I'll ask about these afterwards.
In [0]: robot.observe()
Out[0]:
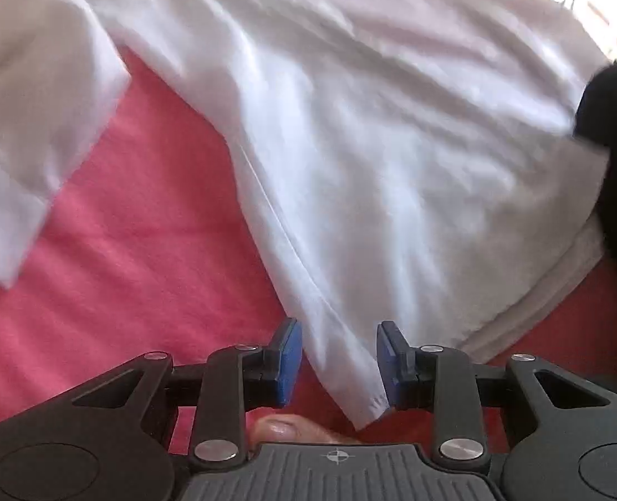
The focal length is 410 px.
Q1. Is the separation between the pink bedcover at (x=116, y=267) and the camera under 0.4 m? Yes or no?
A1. yes

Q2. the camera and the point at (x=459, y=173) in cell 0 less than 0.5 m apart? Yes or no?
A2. yes

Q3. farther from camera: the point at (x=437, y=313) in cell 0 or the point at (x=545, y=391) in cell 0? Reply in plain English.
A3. The point at (x=437, y=313) in cell 0, it's more distant.

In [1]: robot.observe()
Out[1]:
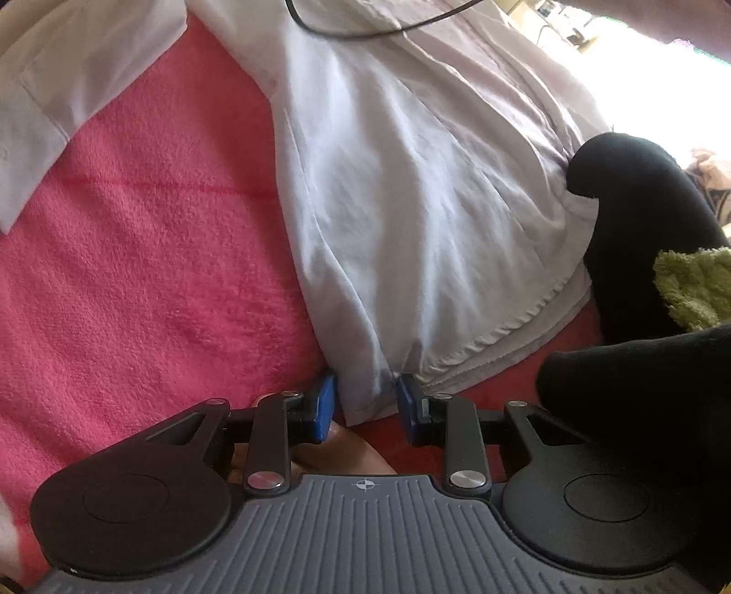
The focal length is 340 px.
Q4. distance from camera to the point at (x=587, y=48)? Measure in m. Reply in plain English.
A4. Approximately 1.13 m.

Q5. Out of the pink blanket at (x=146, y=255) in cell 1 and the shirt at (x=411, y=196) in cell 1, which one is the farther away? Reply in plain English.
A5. Probably the shirt.

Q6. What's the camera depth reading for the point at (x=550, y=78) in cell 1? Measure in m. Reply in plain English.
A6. 0.33 m or so.

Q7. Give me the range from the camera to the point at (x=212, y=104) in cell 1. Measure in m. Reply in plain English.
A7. 0.14 m or so.

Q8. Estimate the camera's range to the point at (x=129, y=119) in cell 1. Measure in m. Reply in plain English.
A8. I'd say 0.11 m.

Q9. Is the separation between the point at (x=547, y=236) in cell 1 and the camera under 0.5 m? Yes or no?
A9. yes

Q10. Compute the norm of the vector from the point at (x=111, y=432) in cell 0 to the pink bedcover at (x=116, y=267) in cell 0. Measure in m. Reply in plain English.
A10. Around 0.12 m, point to point.

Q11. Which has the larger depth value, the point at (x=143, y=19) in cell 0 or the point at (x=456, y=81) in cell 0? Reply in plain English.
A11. The point at (x=456, y=81) in cell 0 is further.

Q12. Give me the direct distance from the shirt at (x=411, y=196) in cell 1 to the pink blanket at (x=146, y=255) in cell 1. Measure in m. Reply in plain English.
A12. Roughly 0.13 m in a straight line.

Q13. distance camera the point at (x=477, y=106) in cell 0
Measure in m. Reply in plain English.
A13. Looks like 0.27 m.

